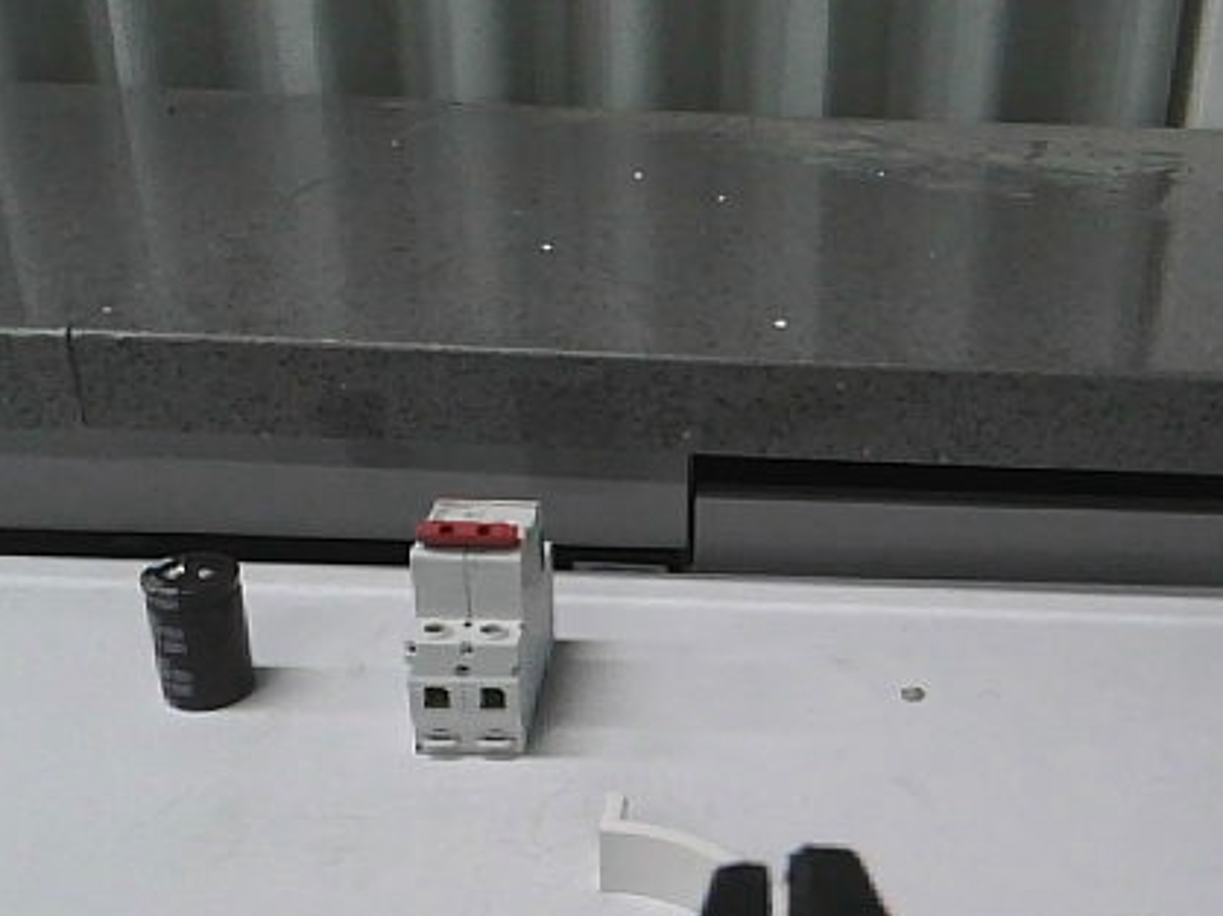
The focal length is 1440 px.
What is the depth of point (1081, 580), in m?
0.597
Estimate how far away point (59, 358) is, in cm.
53.2
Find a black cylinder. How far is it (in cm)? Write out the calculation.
Position in the image: (194, 592)
Edge pixels: (185, 553), (214, 706)
Size in pixels = √((214 − 185)² + (706 − 553)²) = 156 px
Real size ≈ 5.2 cm
Distance = focal length × real size ÷ size in pixels = 1440 × 5.2 ÷ 156 = 48.0 cm
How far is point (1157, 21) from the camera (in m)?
1.043
